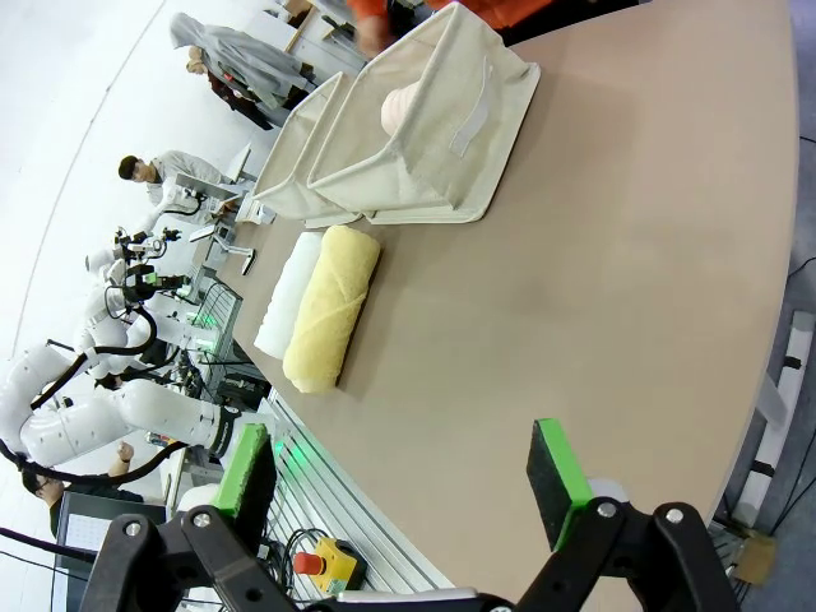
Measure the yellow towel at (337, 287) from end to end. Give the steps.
Physical size ≈ 22.1 cm
Endpoints: (302, 391), (356, 231)
Size in the image = √((356 − 302)² + (391 − 231)²) = 169 px
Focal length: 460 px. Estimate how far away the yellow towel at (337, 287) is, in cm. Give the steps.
Depth = focal length × physical size ÷ size in the image = 460 × 22.1 ÷ 169 = 60.2 cm
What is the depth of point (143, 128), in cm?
352.8
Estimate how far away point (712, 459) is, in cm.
22.5
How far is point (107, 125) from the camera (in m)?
3.352
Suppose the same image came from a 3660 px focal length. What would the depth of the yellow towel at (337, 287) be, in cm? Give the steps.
Depth = focal length × physical size ÷ size in the image = 3660 × 22.1 ÷ 169 = 478.6 cm
